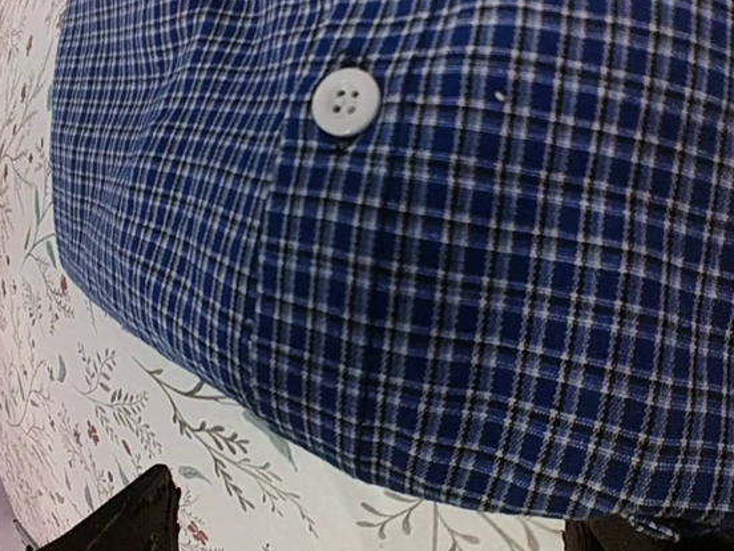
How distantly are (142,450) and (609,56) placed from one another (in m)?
0.243

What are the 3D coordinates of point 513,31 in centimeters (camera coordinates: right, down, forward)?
(2.5, -4.1, 6.7)

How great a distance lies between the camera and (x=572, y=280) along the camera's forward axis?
69mm

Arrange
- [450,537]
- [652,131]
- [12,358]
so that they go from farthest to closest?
[12,358]
[450,537]
[652,131]

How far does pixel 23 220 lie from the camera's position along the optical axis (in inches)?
10.52

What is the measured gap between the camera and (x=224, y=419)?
0.523ft

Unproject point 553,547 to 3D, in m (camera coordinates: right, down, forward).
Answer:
(0.050, 0.073, 0.100)

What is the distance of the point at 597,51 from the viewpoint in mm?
62

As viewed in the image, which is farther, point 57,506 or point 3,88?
point 57,506

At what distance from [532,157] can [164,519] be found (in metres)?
0.105

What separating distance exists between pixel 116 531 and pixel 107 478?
22.3cm

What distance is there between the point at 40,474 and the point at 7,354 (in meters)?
0.126

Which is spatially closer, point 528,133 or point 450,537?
point 528,133

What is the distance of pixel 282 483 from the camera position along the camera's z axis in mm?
148

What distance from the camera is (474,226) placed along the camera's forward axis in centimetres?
7.5

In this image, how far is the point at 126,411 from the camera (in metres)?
0.203

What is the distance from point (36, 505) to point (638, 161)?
2.069ft

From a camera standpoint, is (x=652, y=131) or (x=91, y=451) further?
(x=91, y=451)

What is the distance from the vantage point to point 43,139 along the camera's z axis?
0.770 ft

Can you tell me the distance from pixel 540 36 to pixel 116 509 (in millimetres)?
116

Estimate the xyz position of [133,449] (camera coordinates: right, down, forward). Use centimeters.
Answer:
(-12.3, 9.3, 20.7)

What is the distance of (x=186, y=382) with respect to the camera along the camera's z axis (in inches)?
6.64

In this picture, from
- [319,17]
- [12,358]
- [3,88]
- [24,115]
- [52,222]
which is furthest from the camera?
[12,358]
